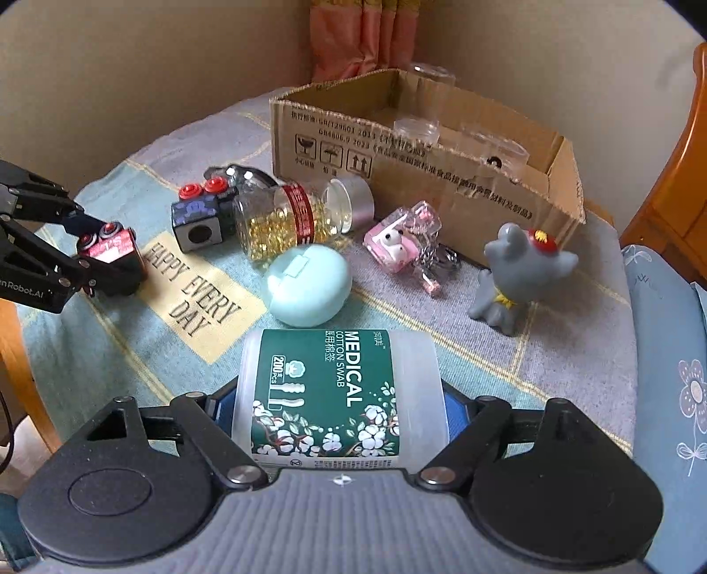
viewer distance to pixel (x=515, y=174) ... 0.263 m.
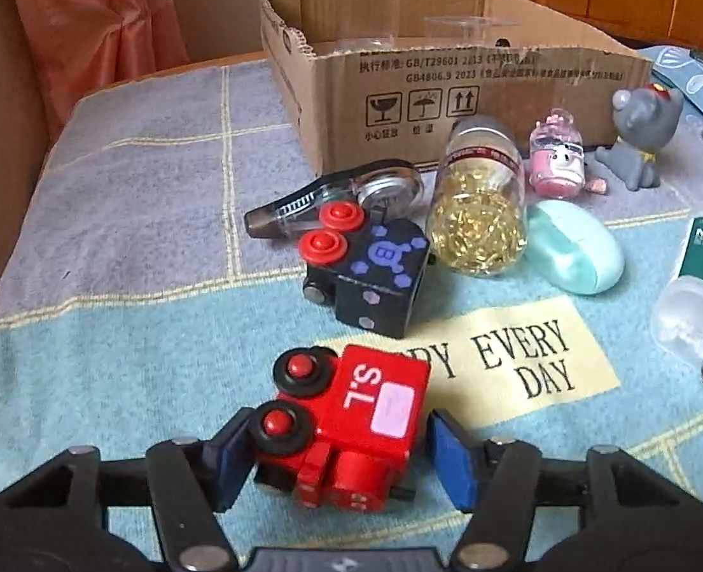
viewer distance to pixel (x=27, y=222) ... 0.242 m.
